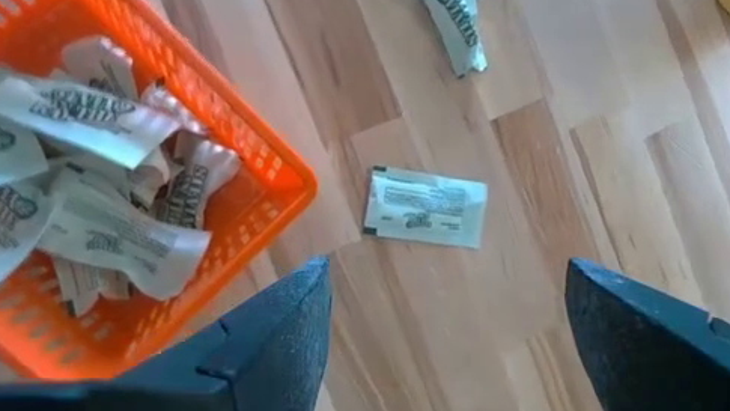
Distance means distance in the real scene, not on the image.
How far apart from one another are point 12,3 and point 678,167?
0.346 meters

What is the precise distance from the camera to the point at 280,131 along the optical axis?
0.240 meters

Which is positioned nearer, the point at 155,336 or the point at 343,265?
the point at 155,336

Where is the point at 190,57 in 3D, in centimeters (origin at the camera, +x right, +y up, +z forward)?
(-6.2, 5.3, 17.9)

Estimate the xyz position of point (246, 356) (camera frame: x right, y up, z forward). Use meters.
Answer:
(-0.015, -0.020, 0.067)

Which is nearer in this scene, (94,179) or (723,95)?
(94,179)

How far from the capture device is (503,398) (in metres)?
0.257

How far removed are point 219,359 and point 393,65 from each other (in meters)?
0.209

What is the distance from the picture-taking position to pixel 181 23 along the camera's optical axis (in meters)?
0.233

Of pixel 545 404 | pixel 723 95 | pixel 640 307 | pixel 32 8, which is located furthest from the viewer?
pixel 723 95

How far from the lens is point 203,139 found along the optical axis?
225 mm

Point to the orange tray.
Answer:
[261, 167]

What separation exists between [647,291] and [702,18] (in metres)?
0.291

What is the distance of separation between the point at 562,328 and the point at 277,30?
217 mm

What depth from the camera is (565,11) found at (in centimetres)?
26.9

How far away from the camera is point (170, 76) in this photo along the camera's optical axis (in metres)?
0.213

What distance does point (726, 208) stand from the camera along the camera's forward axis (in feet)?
0.938

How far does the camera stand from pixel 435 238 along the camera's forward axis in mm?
252
